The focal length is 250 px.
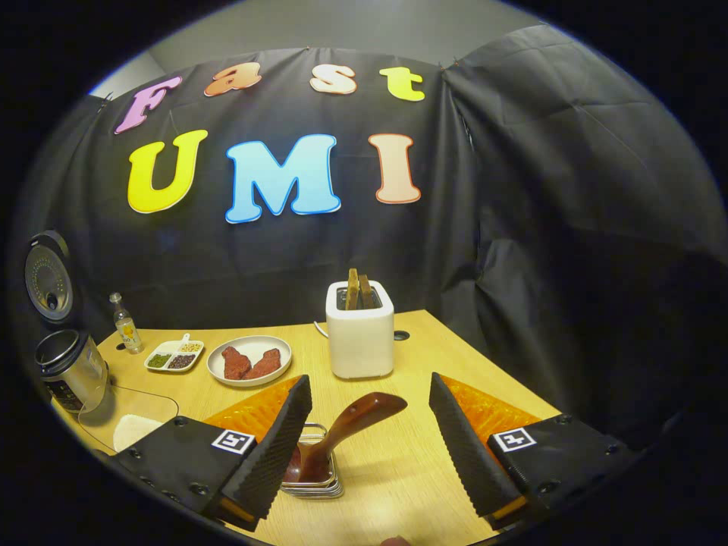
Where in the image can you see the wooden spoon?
(346, 433)

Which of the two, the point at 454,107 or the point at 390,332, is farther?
the point at 454,107

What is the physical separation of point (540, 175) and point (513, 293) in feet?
1.447

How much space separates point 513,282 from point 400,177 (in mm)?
550

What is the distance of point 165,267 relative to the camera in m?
0.598

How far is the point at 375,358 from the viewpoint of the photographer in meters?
0.421

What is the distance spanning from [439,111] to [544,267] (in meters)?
0.795

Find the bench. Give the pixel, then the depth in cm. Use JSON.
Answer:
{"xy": [459, 364], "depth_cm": 45.3}

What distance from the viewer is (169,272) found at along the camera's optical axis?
606 mm

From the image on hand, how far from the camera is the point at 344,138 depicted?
689mm

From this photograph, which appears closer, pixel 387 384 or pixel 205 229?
pixel 387 384

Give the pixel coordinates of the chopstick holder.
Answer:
(315,478)

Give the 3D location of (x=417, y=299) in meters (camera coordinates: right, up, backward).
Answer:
(0.191, -0.106, -0.846)

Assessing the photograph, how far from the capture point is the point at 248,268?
68.4 cm

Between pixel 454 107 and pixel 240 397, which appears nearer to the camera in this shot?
pixel 240 397

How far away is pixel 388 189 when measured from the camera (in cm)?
75.1

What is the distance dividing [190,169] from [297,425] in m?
0.844

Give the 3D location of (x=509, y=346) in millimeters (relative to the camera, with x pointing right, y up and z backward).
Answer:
(491, -282, -677)

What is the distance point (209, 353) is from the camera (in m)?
0.512

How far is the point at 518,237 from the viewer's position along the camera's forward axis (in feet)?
2.177
